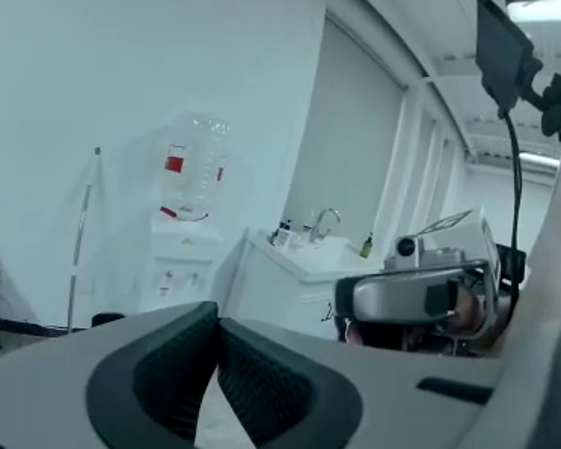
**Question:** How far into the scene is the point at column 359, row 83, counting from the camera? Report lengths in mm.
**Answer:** The camera is separated from the point at column 359, row 83 by 1864 mm.

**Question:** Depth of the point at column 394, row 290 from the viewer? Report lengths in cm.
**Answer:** The depth of the point at column 394, row 290 is 14 cm.

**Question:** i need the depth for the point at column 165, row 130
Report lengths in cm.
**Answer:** In camera coordinates, the point at column 165, row 130 has a depth of 91 cm.

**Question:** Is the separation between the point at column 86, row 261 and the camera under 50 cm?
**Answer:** No

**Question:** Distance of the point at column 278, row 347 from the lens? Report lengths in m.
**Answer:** The point at column 278, row 347 lies at roughly 0.08 m from the camera.

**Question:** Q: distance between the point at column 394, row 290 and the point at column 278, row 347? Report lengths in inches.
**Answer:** From the point at column 394, row 290 to the point at column 278, row 347 it is 3 in.

